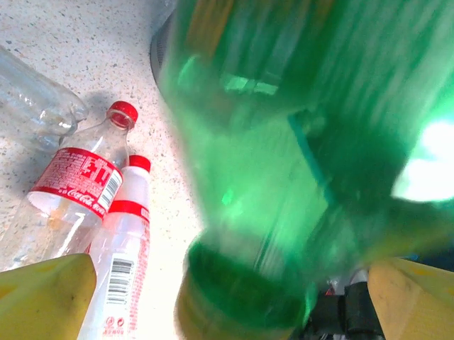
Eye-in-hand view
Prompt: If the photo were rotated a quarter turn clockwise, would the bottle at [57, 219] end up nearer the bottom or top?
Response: top

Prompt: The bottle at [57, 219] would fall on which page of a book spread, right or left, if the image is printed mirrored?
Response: right

